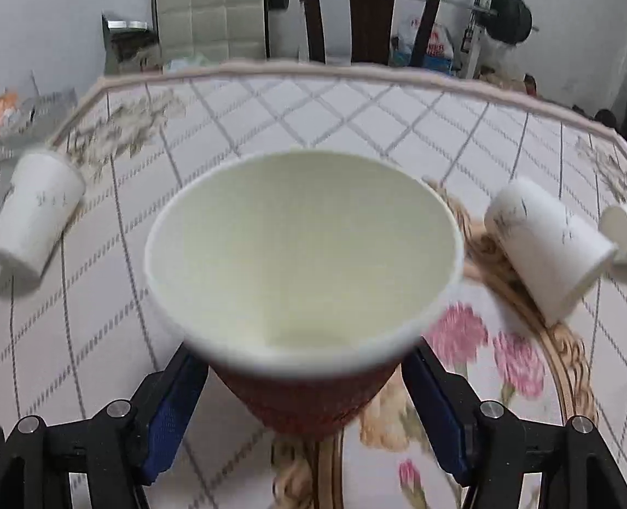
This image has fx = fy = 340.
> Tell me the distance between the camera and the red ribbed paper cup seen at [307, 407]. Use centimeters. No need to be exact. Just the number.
9
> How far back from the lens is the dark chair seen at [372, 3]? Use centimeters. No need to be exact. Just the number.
78
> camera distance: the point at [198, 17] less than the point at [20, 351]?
no
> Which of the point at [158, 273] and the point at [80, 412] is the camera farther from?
point at [80, 412]
